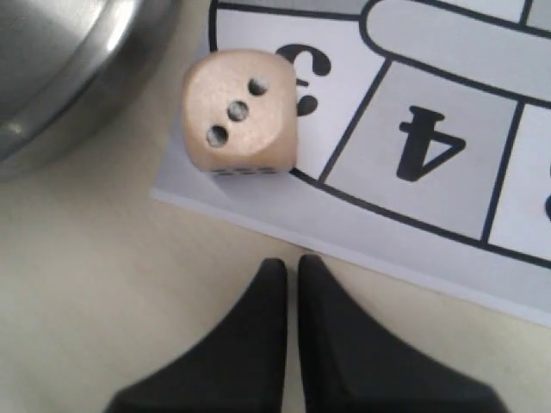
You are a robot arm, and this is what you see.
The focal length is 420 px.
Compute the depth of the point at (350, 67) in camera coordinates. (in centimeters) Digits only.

13.3

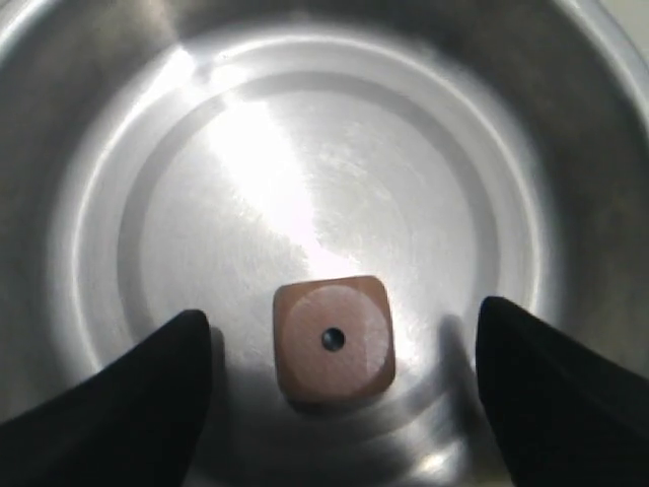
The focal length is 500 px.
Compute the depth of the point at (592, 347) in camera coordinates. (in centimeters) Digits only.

13.2

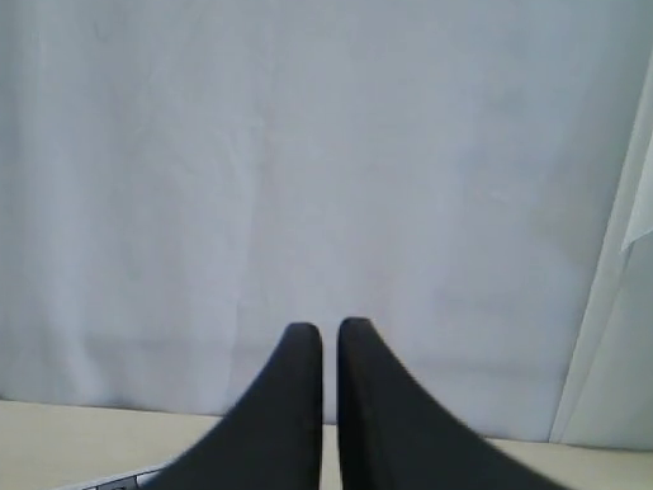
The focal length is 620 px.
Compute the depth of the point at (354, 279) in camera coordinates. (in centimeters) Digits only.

87.6

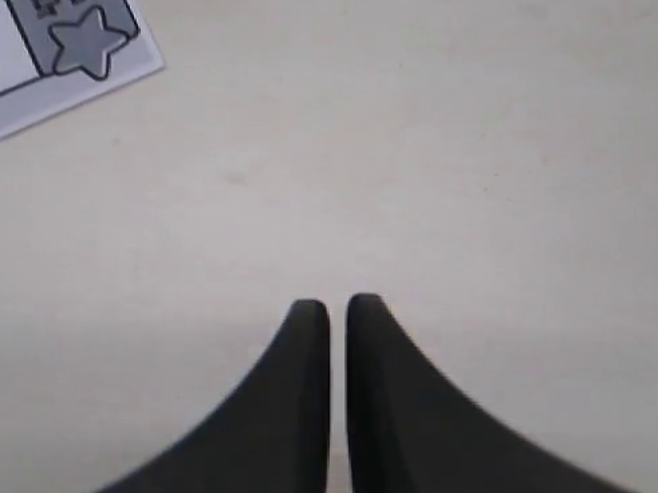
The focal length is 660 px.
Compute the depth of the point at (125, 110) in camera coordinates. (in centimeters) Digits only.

31.8

